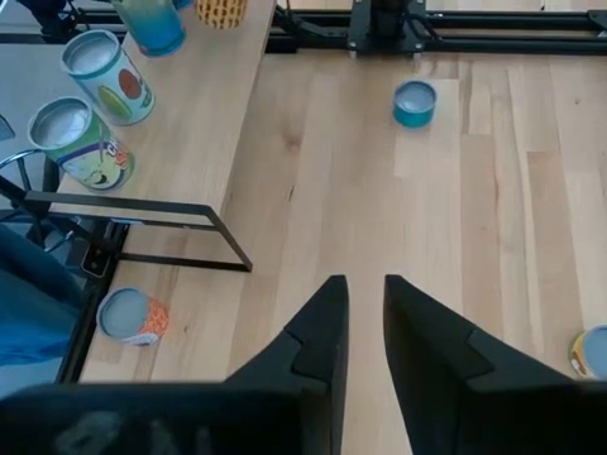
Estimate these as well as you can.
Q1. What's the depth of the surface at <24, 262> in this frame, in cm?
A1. 102cm

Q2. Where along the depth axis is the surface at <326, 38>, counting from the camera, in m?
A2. 0.69m

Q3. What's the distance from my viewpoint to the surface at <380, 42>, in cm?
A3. 67cm

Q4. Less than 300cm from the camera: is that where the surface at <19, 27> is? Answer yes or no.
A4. Yes

